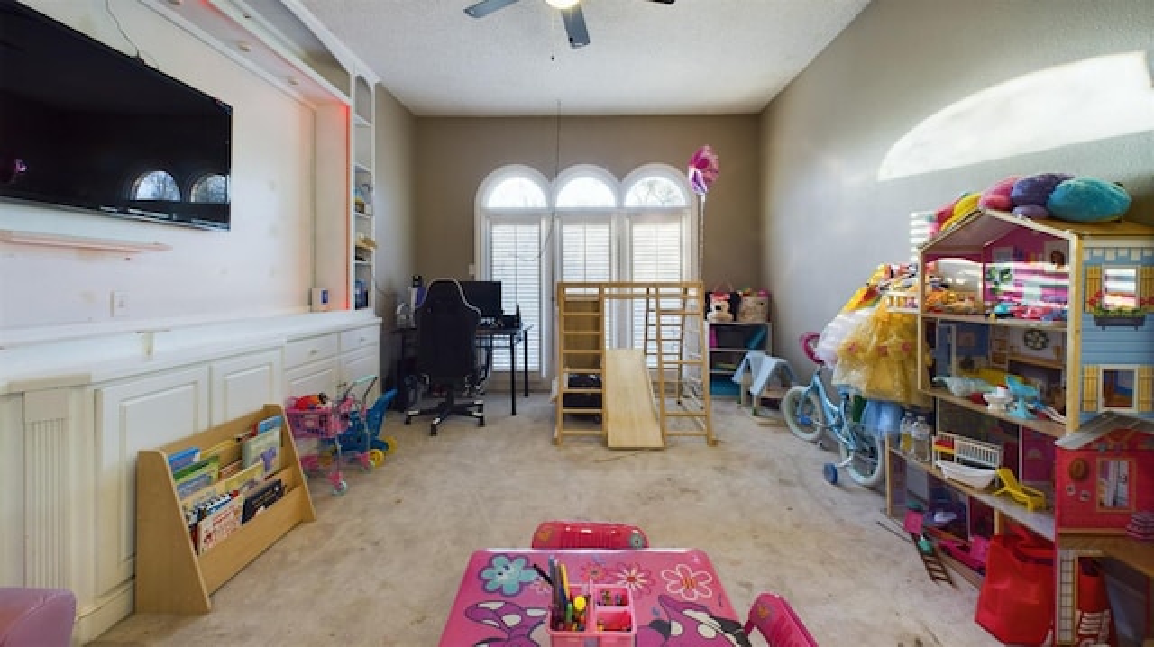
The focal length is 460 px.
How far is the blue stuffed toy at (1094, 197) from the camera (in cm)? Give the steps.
Edges: (1046, 200), (1132, 200)
Actual span: about 27.2 cm
Span in the image = 1132 - 1046 = 86 px
Distance = focal length * actual span / span in the image = 460 * 27.2 / 86 = 145.5 cm
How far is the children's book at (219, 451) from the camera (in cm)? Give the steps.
Edges: (202, 458), (240, 442)
Actual span: about 18.3 cm
Span in the image = sqrt((240 - 202)^2 + (458 - 442)^2) = 41 px
Distance = focal length * actual span / span in the image = 460 * 18.3 / 41 = 205.3 cm
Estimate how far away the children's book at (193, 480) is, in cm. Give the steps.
Edges: (175, 487), (219, 465)
Actual span: about 19.6 cm
Span in the image = sqrt((219 - 175)^2 + (487 - 465)^2) = 49 px
Distance = focal length * actual span / span in the image = 460 * 19.6 / 49 = 184.0 cm
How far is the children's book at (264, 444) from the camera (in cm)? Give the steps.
Edges: (268, 417), (268, 474)
Actual span: about 27.5 cm
Span in the image = 474 - 417 = 57 px
Distance = focal length * actual span / span in the image = 460 * 27.5 / 57 = 221.9 cm
